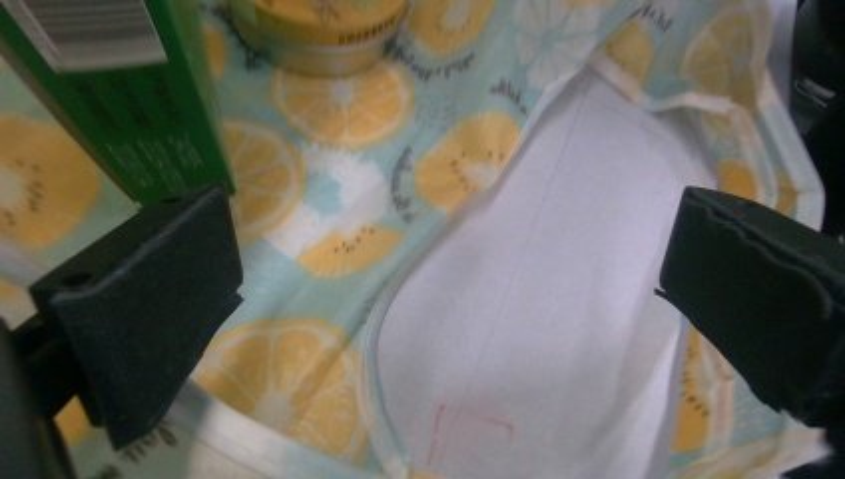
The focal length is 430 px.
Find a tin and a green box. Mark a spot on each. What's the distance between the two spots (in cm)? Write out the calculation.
Tin: pixel (321, 30), depth: about 15.1 cm
Green box: pixel (122, 102), depth: about 9.4 cm
Difference in the image plane: about 5.3 cm
Depth difference = 15.1 - 9.4 = 5.7 cm
Distance = sqrt(difference in the image plane^2 + depth difference^2) = sqrt(5.3^2 + 5.7^2) = 7.8 cm
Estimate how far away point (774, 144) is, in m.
0.172
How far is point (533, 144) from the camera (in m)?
0.181
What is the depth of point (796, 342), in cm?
6.3
